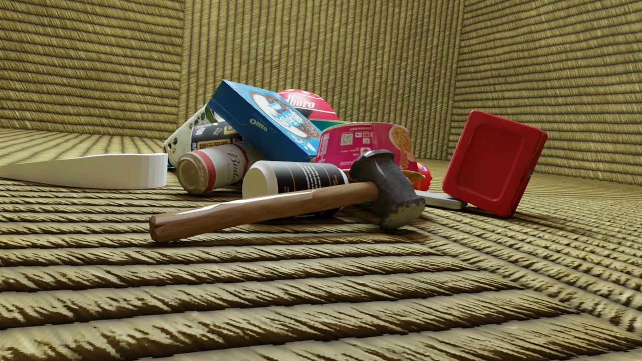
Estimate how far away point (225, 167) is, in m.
0.727
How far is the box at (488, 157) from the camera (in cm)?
78.7
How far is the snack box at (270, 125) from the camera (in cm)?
84.3
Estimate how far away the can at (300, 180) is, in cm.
58.7
